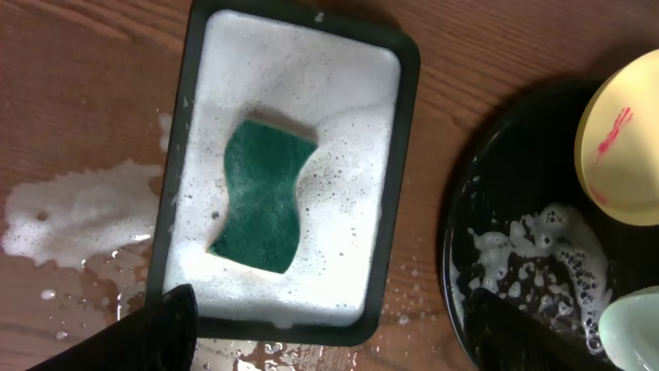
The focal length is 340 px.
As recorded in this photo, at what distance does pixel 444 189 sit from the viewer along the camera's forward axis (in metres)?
0.337

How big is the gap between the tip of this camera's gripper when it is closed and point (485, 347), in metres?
0.042

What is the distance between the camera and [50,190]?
0.873 feet

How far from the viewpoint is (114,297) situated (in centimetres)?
27.8

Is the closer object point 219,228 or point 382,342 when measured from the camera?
point 219,228

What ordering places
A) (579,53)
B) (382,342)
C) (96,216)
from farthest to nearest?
(579,53) → (382,342) → (96,216)

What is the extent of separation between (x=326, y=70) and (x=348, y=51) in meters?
0.027

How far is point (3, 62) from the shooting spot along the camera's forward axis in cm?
25.8

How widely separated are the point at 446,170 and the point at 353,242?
0.400 ft

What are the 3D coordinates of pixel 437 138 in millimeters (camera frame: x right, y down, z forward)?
(104, -47, 334)

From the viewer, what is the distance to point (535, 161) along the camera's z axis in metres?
0.349

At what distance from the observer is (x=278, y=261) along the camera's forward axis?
27.2cm

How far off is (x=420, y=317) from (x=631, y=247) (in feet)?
0.858

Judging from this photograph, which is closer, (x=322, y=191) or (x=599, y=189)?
(x=322, y=191)

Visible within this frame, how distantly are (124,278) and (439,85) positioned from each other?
0.337 meters

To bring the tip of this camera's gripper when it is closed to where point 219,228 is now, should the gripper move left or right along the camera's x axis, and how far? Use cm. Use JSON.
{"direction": "left", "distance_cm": 9.3}

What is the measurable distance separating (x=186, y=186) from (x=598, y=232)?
0.428 meters

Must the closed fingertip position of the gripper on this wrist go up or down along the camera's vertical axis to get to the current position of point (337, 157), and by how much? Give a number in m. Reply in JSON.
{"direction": "up", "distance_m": 0.059}

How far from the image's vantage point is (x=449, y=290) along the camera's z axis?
1.084 ft

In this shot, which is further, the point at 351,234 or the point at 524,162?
the point at 524,162

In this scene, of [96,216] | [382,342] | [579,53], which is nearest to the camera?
[96,216]

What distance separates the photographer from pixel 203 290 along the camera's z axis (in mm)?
275

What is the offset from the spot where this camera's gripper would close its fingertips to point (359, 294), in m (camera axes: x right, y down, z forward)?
(0.026, 0.063, 0.205)

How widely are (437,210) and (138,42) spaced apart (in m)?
0.309

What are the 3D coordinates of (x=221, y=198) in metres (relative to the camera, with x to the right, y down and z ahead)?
(-0.092, 0.010, 0.279)

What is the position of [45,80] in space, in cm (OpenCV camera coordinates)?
(-22.8, -8.4, 26.4)

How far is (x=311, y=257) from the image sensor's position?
29.4cm
